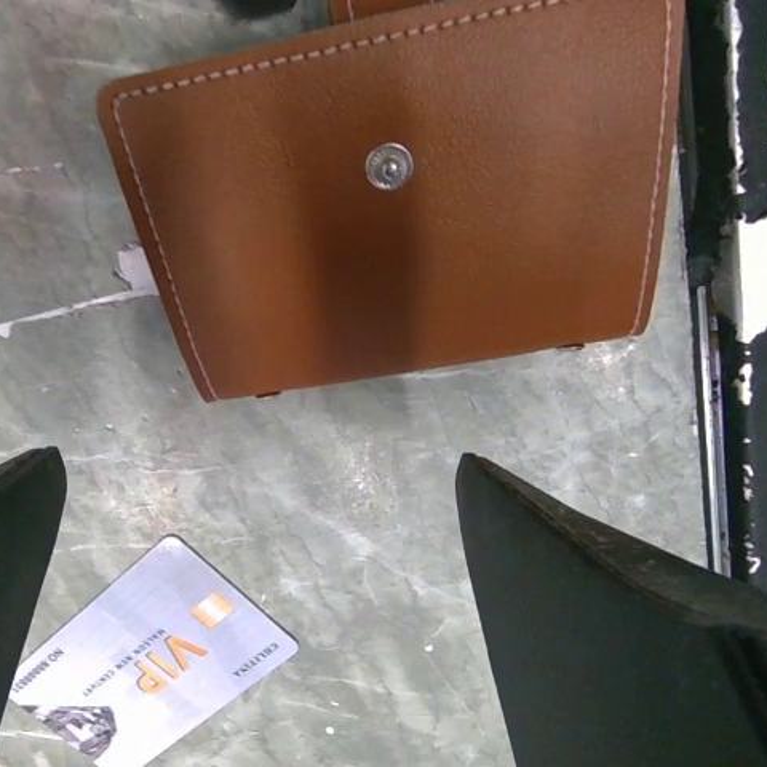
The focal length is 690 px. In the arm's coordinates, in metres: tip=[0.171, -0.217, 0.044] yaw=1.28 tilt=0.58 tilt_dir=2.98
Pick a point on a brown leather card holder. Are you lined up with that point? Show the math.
Brown leather card holder: at (393, 174)
Where the gripper would land: (275, 411)
Gap right in the picture ≈ 0.027 m
Gap up in the picture ≈ 0.061 m
Picture right, in the arm's axes = (cos(yaw), sin(yaw)) = (cos(1.28), sin(1.28)) = (0.287, 0.958)
Picture up, in the arm's axes = (-sin(yaw), cos(yaw)) = (-0.958, 0.287)
Move = gap right · picture right + gap up · picture up = 0.027 · (0.287, 0.958) + 0.061 · (-0.958, 0.287) = (-0.051, 0.043) m
New position = tip + move = (0.171, -0.217) + (-0.051, 0.043) = (0.120, -0.174) m
Length of the move = √((-0.051)² + 0.043²) = 0.067 m
Lined up (within 0.02 m)? 0.067 ≥ 0.02, so no
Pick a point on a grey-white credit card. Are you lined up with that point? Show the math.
Grey-white credit card: at (171, 643)
Where the gripper would land: (275, 411)
Gap right in the picture ≈ -0.031 m
Gap up in the picture ≈ -0.076 m
Picture right, in the arm's axes = (cos(yaw), sin(yaw)) = (cos(1.28), sin(1.28)) = (0.287, 0.958)
Picture up, in the arm's axes = (-sin(yaw), cos(yaw)) = (-0.958, 0.287)
Move = gap right · picture right + gap up · picture up = -0.031 · (0.287, 0.958) + (-0.076) · (-0.958, 0.287) = (0.064, -0.052) m
New position = tip + move = (0.171, -0.217) + (0.064, -0.052) = (0.235, -0.269) m
Length of the move = √(0.064² + (-0.052)²) = 0.082 m
Lined up (within 0.02 m)? 0.082 ≥ 0.02, so no
